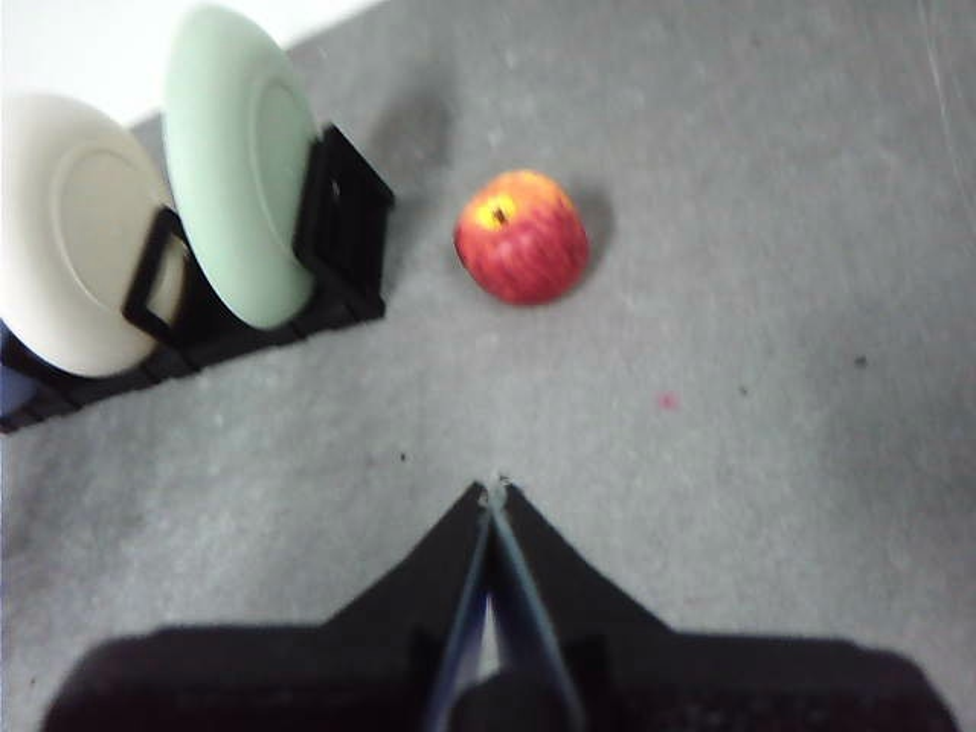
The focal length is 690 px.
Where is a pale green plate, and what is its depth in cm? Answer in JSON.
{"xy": [238, 122], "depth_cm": 37.0}
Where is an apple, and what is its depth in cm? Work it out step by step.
Location: (520, 237)
Edges: (480, 190), (566, 289)
Apparent span = sqrt((566 - 480)**2 + (289 - 190)**2) = 131 px
True span ~ 7.5 cm
Distance = focal length * true span / apparent span = 690 * 7.5 / 131 = 39.5 cm
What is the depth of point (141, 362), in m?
0.531
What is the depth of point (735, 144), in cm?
41.0
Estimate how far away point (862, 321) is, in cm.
32.8
